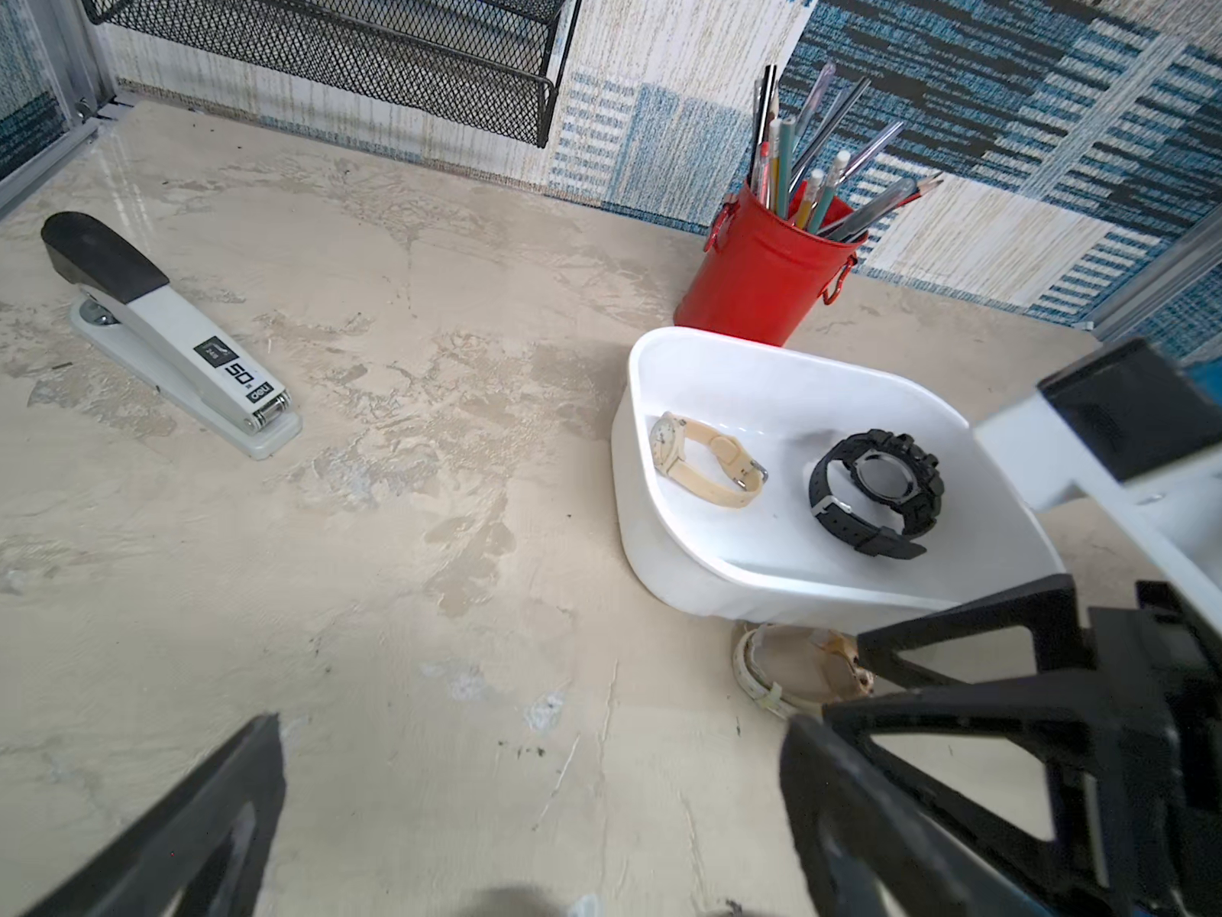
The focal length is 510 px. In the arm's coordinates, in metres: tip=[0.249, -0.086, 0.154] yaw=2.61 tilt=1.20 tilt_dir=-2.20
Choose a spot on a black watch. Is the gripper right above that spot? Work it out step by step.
Black watch: at (913, 501)
Going straight down, the gripper lands at: (444, 831)
Offset right in the picture: about 0.280 m
Offset up in the picture: about 0.168 m
Picture right, in the arm's axes = (cos(yaw), sin(yaw)) = (cos(2.61), sin(2.61)) = (-0.862, 0.507)
Picture up, in the arm's axes = (-sin(yaw), cos(yaw)) = (-0.507, -0.862)
Move = offset right * picture right + offset up * picture up = 0.280 * (-0.862, 0.507) + 0.168 * (-0.507, -0.862) = (-0.327, -0.003) m
New position = tip + move = (0.249, -0.086) + (-0.327, -0.003) = (-0.078, -0.089) m
Distance to move = sqrt((-0.327)^2 + (-0.003)^2) = 0.327 m
Lined up (within 0.02 m)? 0.327 >= 0.02, so no
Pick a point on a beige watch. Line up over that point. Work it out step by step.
Beige watch: at (674, 428)
Going straight down, the gripper lands at: (444, 831)
Offset right in the picture: about 0.120 m
Offset up in the picture: about 0.199 m
Picture right, in the arm's axes = (cos(yaw), sin(yaw)) = (cos(2.61), sin(2.61)) = (-0.862, 0.507)
Picture up, in the arm's axes = (-sin(yaw), cos(yaw)) = (-0.507, -0.862)
Move = offset right * picture right + offset up * picture up = 0.120 * (-0.862, 0.507) + 0.199 * (-0.507, -0.862) = (-0.204, -0.111) m
New position = tip + move = (0.249, -0.086) + (-0.204, -0.111) = (0.045, -0.197) m
Distance to move = sqrt((-0.204)^2 + (-0.111)^2) = 0.232 m
Lined up already (within 0.02 m)? 0.232 >= 0.02, so no
